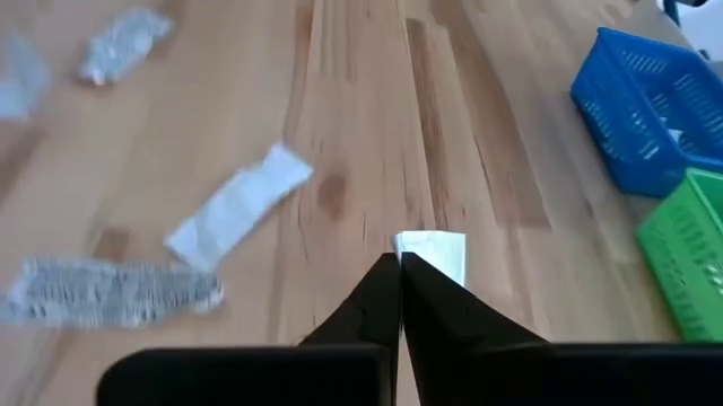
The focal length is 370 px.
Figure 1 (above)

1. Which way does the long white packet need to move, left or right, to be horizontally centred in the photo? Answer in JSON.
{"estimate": "right"}
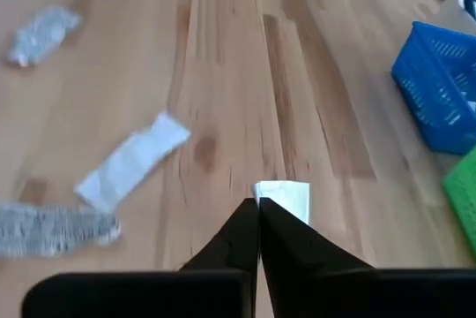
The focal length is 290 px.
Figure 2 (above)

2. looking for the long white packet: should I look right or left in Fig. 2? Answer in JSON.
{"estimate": "left"}
